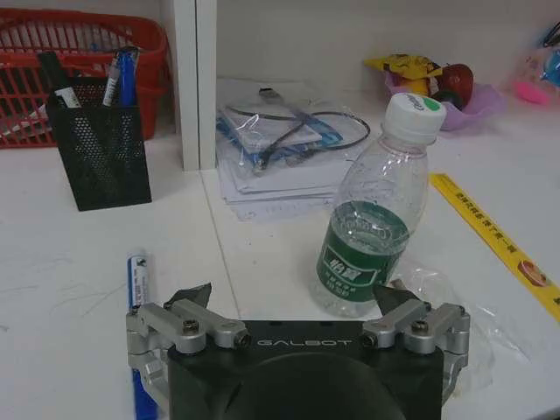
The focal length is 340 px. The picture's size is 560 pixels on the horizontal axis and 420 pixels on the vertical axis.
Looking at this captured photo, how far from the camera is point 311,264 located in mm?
329

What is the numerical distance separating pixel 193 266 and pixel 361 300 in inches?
5.89

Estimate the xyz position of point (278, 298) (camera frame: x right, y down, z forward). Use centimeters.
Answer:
(0.2, 7.4, 29.5)

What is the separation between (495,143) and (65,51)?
2.306 feet

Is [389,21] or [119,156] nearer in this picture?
[119,156]

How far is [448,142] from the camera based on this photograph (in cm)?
57.3

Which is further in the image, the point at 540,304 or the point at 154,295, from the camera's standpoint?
the point at 540,304

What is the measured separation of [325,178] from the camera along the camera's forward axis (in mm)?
426

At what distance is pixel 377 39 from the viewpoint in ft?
2.109

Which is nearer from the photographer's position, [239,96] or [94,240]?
[94,240]

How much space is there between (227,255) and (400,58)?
50.4 cm

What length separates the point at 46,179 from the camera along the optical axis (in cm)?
37.4

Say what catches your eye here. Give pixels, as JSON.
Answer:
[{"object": "black mesh pen holder", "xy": [97, 149]}, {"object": "clear green-labelled bottle", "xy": [378, 211]}]

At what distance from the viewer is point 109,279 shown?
0.289 m

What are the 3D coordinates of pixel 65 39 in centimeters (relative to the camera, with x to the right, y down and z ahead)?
(-29.9, -24.5, 47.9)

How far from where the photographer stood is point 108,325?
25.8 centimetres

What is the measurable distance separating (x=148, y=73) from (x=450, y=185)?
408 mm

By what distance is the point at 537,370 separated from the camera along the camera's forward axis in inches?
10.76
